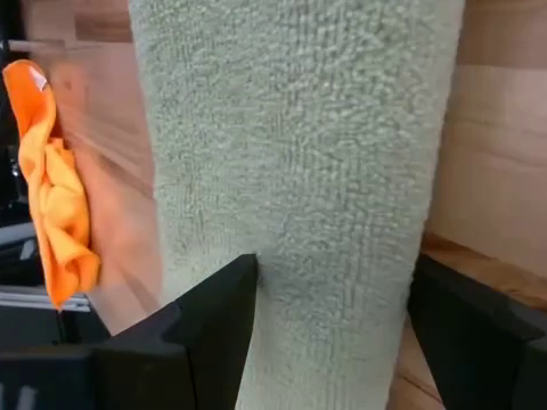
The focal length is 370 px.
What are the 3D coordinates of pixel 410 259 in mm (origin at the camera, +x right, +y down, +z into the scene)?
(37, 15, 97)

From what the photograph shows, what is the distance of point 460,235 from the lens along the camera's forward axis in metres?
0.092

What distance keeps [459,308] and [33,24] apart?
1.579ft

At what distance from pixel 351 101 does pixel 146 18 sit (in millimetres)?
88

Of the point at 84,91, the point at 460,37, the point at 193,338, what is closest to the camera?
the point at 193,338

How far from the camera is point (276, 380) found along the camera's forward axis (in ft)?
0.447

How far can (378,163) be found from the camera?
91mm

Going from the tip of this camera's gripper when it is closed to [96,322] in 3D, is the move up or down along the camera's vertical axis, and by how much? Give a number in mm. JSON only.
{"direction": "down", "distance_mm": 134}

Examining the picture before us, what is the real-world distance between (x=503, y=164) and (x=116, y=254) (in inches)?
13.16

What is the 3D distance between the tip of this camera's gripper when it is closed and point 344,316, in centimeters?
1.5

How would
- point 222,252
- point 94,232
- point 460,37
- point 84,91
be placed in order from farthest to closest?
point 94,232 > point 84,91 > point 222,252 > point 460,37

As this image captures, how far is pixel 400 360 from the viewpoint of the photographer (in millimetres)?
116

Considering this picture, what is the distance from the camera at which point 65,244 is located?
14.86 inches

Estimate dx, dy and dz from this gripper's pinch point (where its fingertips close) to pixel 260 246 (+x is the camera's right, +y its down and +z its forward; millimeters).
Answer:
(-22, -5, 16)

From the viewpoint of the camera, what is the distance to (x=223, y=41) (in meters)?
0.114

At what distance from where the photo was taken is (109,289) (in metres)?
0.398

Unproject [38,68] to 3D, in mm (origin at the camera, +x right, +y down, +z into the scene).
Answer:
(-253, -147, 412)

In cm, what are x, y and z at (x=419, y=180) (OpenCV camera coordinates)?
(3.6, -0.6, 8.9)

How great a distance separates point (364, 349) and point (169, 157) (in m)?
0.101

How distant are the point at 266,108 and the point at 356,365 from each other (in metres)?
0.084

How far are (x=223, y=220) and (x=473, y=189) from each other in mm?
83

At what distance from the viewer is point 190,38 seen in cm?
12.2

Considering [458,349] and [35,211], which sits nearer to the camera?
[458,349]

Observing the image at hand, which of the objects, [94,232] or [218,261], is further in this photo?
[94,232]

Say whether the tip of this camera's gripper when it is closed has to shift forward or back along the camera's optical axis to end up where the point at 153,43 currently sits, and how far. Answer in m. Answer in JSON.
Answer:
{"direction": "forward", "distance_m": 0.027}

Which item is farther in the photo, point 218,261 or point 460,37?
point 218,261

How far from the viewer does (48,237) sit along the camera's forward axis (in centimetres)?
39.1
